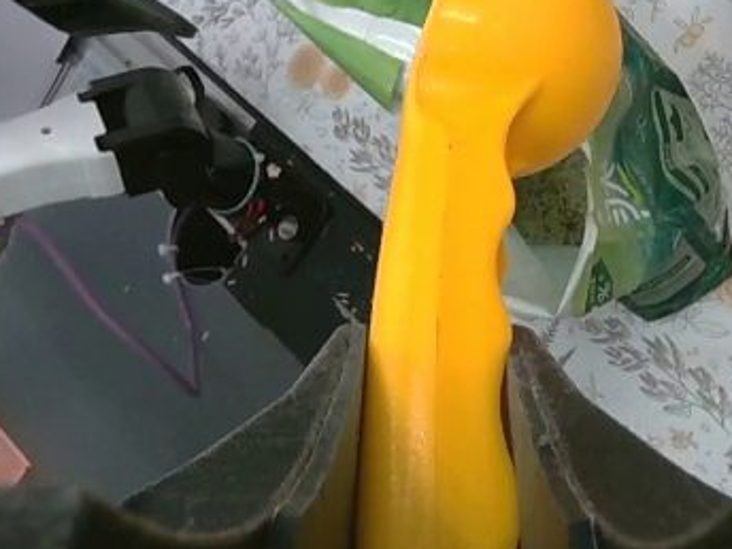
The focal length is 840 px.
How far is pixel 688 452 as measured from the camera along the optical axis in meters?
0.476

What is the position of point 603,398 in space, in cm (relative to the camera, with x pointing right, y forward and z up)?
(14.8, 51.1, -7.7)

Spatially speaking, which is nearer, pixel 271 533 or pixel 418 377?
pixel 271 533

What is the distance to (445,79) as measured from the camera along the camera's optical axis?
0.539 feet

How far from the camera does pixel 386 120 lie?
645 millimetres

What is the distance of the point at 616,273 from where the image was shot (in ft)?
1.127

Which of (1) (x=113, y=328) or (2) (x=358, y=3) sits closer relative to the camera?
(2) (x=358, y=3)

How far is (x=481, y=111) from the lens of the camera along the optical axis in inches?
6.33

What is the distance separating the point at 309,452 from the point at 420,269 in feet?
0.176

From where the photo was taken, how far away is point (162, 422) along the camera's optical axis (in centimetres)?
73.7

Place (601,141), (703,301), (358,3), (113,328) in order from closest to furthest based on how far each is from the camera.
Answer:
(358,3)
(601,141)
(703,301)
(113,328)

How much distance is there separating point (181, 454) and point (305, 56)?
0.348 meters

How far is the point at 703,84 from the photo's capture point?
0.502 meters

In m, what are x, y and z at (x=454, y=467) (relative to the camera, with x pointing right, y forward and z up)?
(0.012, 0.116, -0.027)

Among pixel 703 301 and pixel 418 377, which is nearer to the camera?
pixel 418 377

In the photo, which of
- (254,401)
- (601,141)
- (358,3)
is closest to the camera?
(358,3)

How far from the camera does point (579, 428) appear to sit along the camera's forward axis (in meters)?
0.095

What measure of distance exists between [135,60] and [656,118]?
57.9 cm

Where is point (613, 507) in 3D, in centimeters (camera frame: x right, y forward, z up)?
(2.2, 7.2, -2.0)

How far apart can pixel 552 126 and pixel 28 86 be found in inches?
33.54

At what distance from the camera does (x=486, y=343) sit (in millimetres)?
130

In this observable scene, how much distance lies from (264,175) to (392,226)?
1.862 feet
